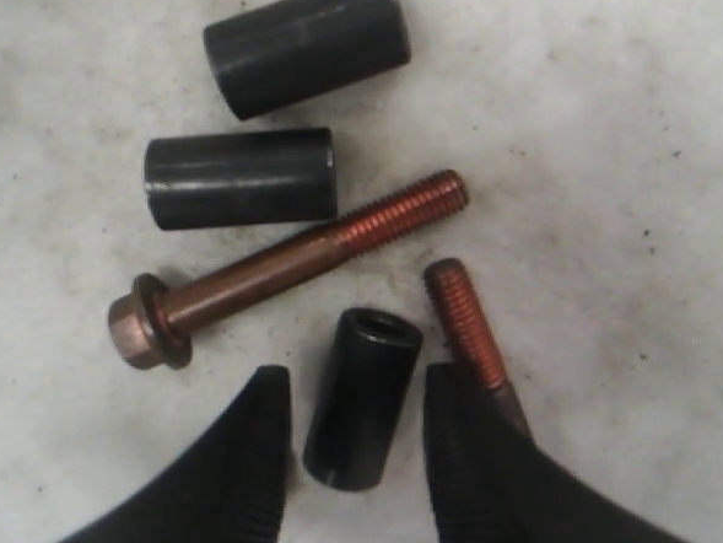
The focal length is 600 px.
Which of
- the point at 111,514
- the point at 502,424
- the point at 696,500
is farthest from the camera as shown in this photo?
the point at 696,500

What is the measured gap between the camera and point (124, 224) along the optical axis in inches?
4.85

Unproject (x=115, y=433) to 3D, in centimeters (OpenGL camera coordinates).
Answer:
(-5.5, -3.6, -13.7)

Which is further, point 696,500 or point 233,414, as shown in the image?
point 696,500

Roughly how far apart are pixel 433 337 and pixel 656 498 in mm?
69

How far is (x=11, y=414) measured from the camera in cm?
13.4

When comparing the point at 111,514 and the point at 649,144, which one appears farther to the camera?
the point at 649,144

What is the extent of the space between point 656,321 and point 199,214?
3.96 inches

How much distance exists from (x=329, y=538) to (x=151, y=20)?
12.1 centimetres

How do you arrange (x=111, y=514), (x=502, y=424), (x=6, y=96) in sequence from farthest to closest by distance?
1. (x=6, y=96)
2. (x=502, y=424)
3. (x=111, y=514)

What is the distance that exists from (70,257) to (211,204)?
0.04 meters

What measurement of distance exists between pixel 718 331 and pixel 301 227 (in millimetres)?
96

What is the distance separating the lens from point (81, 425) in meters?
0.14

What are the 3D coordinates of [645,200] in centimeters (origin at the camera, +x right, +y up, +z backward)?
(6.0, 1.5, -12.7)

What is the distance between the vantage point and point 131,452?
0.454 feet

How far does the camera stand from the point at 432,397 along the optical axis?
0.357ft

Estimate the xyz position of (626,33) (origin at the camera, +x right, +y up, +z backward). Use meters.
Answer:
(0.052, 0.047, -0.117)

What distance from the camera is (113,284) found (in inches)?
4.99

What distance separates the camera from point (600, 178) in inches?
4.94

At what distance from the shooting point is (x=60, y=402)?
0.13 meters

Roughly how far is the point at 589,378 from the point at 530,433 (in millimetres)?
18

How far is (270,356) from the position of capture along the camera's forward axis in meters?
0.13

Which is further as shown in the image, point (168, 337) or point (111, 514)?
point (168, 337)
